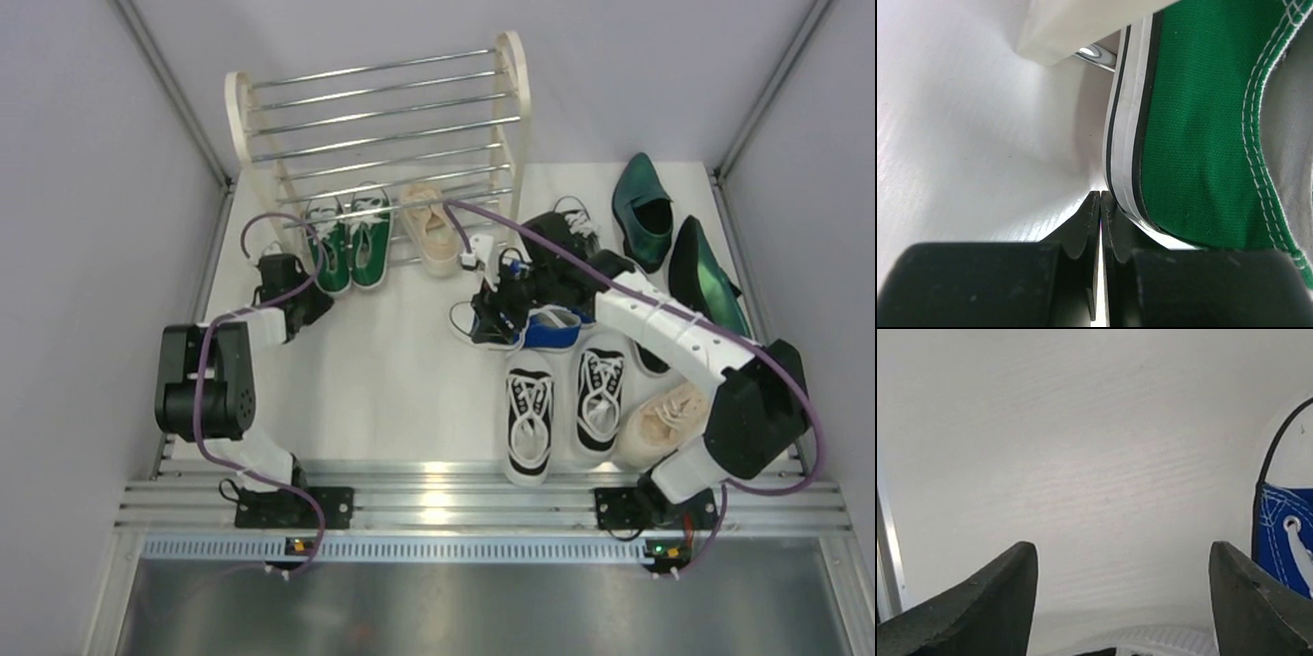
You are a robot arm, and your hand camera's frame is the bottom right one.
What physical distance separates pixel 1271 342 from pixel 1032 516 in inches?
6.98

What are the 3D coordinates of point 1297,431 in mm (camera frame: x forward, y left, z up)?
(250, -102, 31)

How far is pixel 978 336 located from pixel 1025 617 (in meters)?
0.246

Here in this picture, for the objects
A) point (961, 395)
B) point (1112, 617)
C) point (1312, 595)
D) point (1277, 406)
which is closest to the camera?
point (1312, 595)

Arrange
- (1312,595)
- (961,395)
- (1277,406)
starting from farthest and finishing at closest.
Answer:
(961,395) > (1277,406) > (1312,595)

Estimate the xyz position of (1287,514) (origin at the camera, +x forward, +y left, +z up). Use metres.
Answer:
(0.251, -0.097, -0.011)

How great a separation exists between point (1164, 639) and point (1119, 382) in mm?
152

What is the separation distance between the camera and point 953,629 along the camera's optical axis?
3.41 inches

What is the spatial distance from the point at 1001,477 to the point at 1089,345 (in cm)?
9.9

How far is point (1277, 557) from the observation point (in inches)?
10.03

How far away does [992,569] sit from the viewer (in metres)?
0.120

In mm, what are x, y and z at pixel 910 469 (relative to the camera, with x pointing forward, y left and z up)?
(343, 120, 15)

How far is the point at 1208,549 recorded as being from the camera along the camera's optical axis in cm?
29.6

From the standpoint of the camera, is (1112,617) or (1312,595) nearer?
(1312,595)

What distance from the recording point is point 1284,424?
255mm

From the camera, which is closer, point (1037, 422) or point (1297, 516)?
point (1297, 516)

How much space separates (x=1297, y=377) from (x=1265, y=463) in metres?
0.063

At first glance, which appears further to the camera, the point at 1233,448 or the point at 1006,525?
the point at 1006,525

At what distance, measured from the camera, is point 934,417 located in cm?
34.0

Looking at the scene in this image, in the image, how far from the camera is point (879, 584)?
348mm

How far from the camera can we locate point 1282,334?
28.8 centimetres

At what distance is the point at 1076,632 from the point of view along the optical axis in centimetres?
31.5

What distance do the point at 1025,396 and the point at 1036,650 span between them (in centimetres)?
15.7
